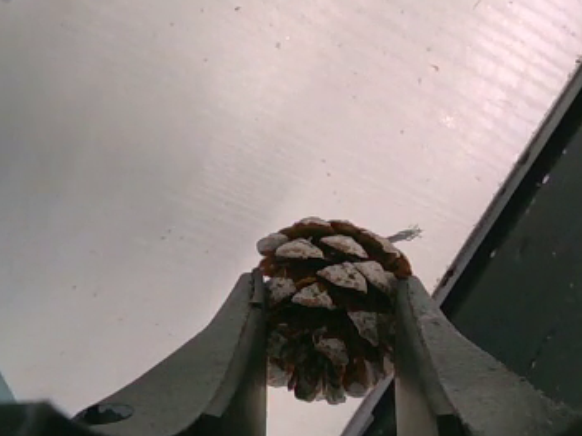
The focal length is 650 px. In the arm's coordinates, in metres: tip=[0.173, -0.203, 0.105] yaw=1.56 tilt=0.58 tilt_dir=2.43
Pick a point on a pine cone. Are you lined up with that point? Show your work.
Pine cone: pixel (331, 273)
Going straight down, the gripper lands at: (337, 291)
Gap right in the picture ≈ -0.002 m
Gap up in the picture ≈ 0.006 m
Picture right, in the arm's axes = (cos(yaw), sin(yaw)) = (cos(1.56), sin(1.56)) = (0.011, 1.000)
Picture up, in the arm's axes = (-sin(yaw), cos(yaw)) = (-1.000, 0.011)
Move = gap right × picture right + gap up × picture up = -0.002 × (0.011, 1.000) + 0.006 × (-1.000, 0.011) = (-0.006, -0.002) m
Goal = tip + move = (0.173, -0.203) + (-0.006, -0.002) = (0.167, -0.205) m
Distance to move = √((-0.006)² + (-0.002)²) = 0.006 m
Lined up (within 0.02 m)? 0.006 < 0.02, so yes
